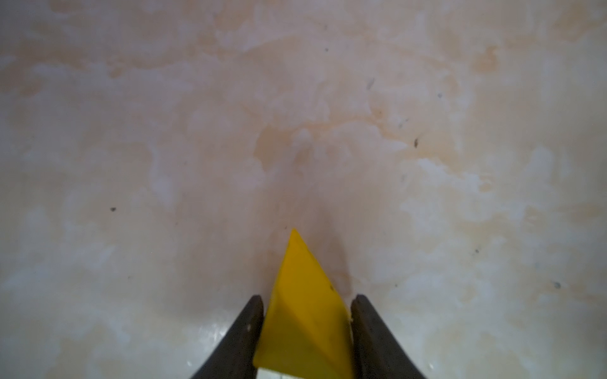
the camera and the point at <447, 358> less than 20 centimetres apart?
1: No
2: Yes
2
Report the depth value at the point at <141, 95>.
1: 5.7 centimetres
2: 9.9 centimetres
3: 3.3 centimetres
2
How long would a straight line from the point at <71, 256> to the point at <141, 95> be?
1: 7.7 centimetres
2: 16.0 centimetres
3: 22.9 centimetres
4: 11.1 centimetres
1
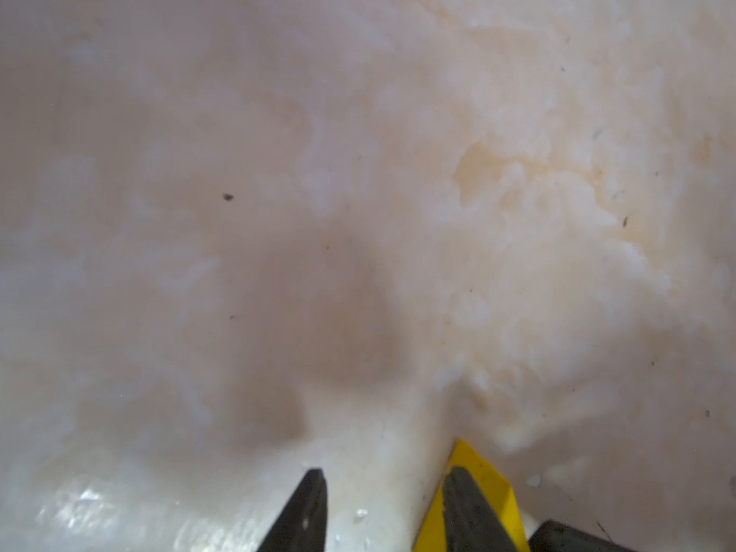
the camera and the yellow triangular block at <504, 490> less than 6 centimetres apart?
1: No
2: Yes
1
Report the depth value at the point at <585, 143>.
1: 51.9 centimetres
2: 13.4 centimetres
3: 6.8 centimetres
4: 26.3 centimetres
2
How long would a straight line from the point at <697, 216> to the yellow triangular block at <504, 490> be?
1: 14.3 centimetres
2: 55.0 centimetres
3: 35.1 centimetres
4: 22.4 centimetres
1
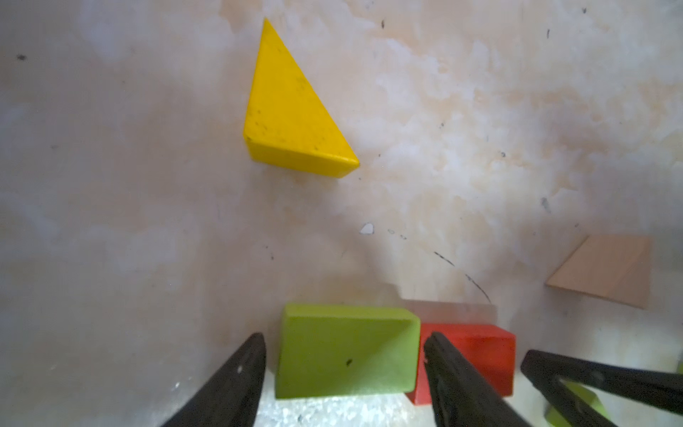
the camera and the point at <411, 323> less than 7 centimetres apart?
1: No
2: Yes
1
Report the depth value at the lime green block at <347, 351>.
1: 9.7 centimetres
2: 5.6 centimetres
1
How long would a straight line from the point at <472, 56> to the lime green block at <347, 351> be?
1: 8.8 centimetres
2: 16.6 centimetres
2
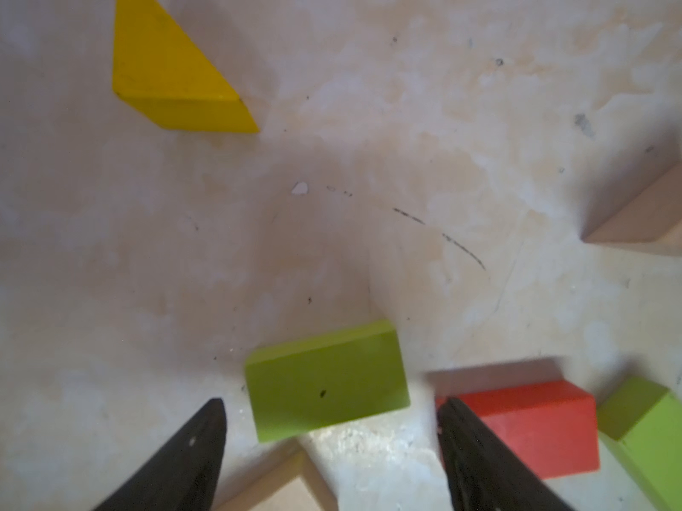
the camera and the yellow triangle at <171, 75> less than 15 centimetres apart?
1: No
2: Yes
2
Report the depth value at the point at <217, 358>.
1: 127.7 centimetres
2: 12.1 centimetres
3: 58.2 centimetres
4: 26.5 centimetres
2
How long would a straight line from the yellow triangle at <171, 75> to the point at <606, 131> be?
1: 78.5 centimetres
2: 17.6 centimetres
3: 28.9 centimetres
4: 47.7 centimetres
2
